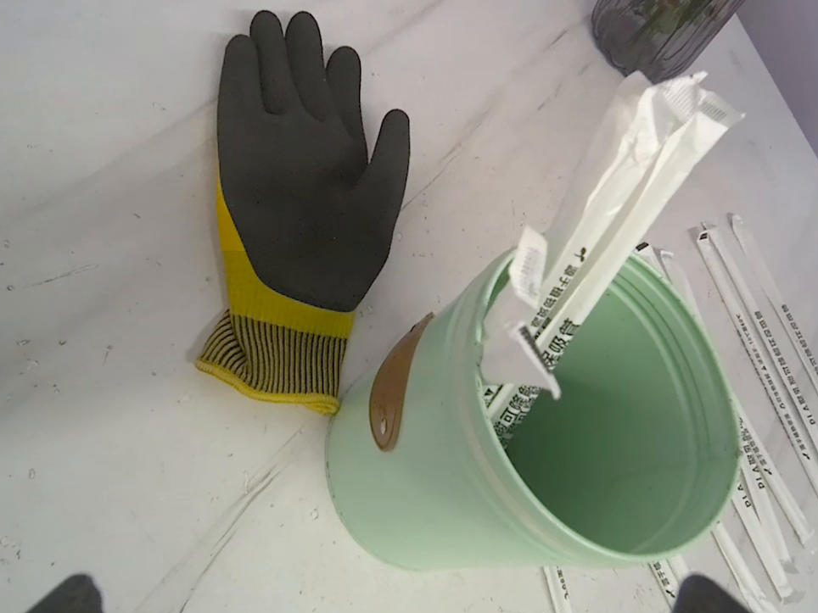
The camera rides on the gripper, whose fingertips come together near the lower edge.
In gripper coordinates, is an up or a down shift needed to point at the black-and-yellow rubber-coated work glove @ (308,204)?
down
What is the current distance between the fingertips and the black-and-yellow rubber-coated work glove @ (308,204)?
0.258 m
